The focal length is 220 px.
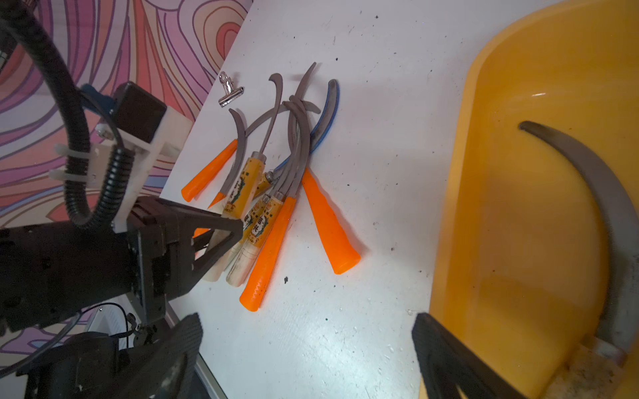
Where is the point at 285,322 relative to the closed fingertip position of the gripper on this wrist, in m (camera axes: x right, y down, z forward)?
(-0.030, 0.087, 0.173)

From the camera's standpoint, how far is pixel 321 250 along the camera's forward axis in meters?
0.272

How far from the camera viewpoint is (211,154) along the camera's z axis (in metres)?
0.449

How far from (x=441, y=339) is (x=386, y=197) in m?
0.186

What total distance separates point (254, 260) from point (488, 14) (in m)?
0.393

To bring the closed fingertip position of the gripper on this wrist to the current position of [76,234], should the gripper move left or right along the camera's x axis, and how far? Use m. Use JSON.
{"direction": "left", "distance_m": 0.152}

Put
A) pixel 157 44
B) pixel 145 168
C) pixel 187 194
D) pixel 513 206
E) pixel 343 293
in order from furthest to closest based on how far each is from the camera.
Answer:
pixel 157 44 → pixel 187 194 → pixel 343 293 → pixel 513 206 → pixel 145 168

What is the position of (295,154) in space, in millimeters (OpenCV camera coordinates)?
(-22, -62, 328)

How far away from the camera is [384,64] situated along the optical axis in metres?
0.304

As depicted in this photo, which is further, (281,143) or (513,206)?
(281,143)

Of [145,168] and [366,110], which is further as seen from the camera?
[366,110]

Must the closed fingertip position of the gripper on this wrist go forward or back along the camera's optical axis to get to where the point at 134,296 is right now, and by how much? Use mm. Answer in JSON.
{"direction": "forward", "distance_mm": 67}

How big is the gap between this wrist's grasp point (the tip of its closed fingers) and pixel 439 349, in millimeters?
48

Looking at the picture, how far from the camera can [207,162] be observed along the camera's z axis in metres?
0.449

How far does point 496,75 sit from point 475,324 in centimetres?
19.7

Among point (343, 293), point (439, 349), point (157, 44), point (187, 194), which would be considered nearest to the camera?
point (439, 349)

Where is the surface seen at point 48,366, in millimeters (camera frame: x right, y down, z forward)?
(-277, 166, 236)

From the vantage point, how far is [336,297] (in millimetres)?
246

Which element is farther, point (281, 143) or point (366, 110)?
point (281, 143)

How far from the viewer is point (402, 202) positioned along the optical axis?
24.0 cm

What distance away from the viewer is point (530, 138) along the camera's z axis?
19.5cm

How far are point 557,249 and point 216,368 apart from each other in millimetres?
379

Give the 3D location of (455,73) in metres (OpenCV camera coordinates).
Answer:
(0.164, -0.132, 0.251)

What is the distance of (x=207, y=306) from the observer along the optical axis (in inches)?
13.28

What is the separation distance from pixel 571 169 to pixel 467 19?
197mm

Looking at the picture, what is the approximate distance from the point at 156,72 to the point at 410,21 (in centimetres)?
50.2

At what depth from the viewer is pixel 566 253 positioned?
0.165m
